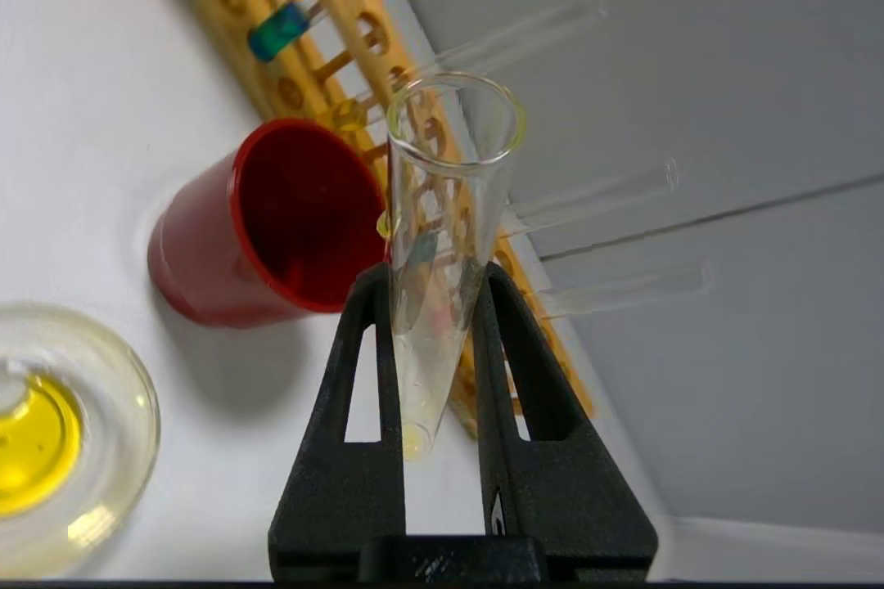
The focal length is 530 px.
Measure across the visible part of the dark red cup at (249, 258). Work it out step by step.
Real span: about 11.0 cm
Opposite edges: (180, 313), (366, 166)
Apparent span = sqrt((366 - 180)^2 + (313 - 166)^2) = 237 px
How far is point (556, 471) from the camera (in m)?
0.087
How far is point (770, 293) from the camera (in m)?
0.449
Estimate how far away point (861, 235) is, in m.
0.392
